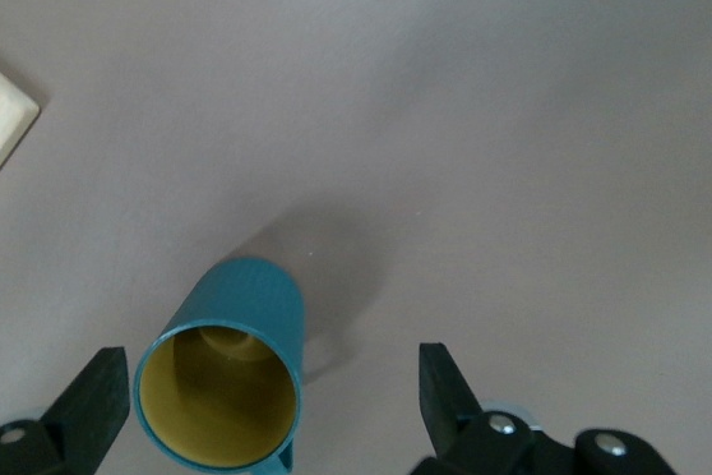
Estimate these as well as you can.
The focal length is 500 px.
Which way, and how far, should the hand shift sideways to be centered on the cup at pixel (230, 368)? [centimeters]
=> 3.4 centimeters to the left
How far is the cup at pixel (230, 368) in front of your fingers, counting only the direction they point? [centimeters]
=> 12.6 centimeters
